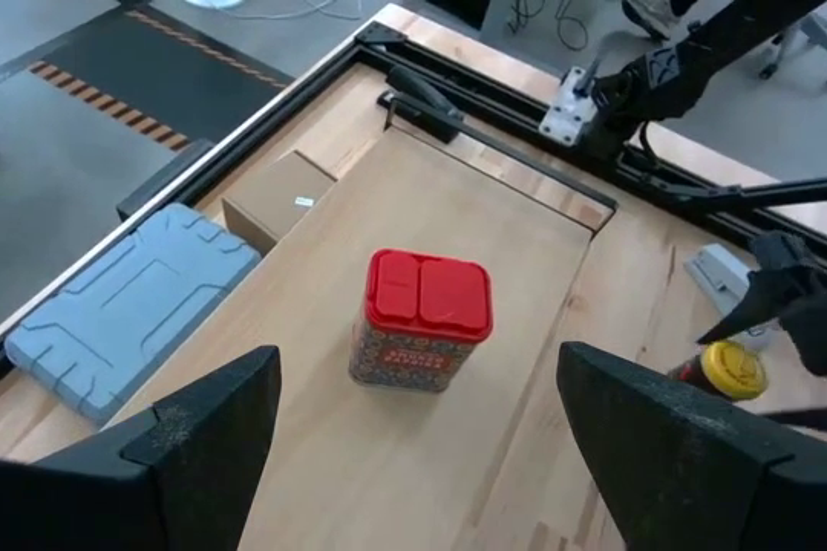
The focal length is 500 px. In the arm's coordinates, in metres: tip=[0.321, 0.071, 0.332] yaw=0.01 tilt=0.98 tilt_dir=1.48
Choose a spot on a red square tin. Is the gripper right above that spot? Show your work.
Red square tin: pixel (423, 323)
Going straight down, the gripper lands at: (335, 525)
Offset right in the image ≈ 0.034 m
Offset up in the image ≈ 0.079 m
Image right, in the arm's axes = (cos(yaw), sin(yaw)) = (cos(0.01), sin(0.01)) = (1.000, 0.010)
Image up, in the arm's axes = (-sin(yaw), cos(yaw)) = (-0.010, 1.000)
Move = offset right × image right + offset up × image up = 0.034 × (1.000, 0.010) + 0.079 × (-0.010, 1.000) = (0.033, 0.079) m
New position = tip + move = (0.321, 0.071) + (0.033, 0.079) = (0.354, 0.150) m
Distance to move = √(0.033² + 0.079²) = 0.086 m
Lined up (within 0.02 m)? 0.086 ≥ 0.02, so no
